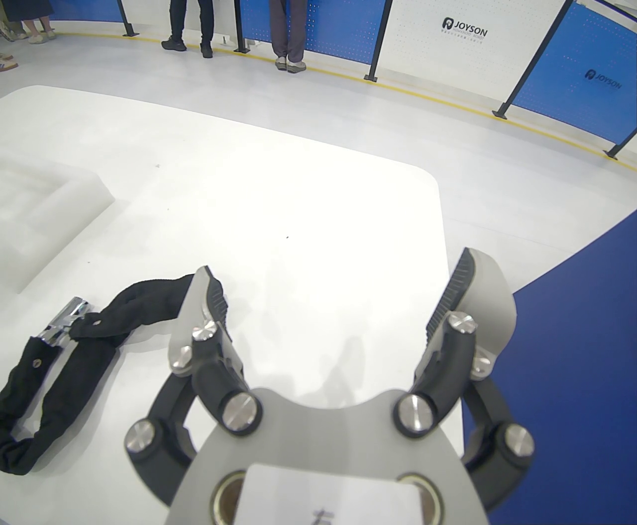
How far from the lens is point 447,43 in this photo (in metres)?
2.269

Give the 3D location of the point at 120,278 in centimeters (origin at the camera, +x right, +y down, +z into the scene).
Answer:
(-24.5, 3.6, 25.6)

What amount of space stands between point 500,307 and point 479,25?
316.1 centimetres

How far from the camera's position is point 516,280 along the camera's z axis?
1233 mm

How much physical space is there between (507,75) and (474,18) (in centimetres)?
65.7

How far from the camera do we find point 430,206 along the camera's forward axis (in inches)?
16.59

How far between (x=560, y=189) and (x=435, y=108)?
136.9cm

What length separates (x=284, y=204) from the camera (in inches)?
14.57

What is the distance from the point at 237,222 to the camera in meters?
0.334

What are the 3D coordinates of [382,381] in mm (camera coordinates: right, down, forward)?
(52, 137, 241)

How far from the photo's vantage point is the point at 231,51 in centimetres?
262.9

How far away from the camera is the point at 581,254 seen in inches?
14.79

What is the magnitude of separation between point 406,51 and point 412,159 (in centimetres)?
146.6

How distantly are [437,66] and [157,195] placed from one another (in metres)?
3.057

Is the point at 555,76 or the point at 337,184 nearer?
the point at 337,184

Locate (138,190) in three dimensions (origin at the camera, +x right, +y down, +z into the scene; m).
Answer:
(-0.292, -0.085, 0.338)

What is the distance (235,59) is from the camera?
98.07 inches

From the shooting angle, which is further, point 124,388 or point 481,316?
point 124,388

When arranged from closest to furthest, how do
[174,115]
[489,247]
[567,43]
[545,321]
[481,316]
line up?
[481,316]
[545,321]
[174,115]
[489,247]
[567,43]

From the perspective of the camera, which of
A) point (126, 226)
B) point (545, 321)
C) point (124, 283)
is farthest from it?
point (545, 321)

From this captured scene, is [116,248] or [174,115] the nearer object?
[116,248]

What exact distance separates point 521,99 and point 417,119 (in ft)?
4.089

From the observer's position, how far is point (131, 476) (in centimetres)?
16.2
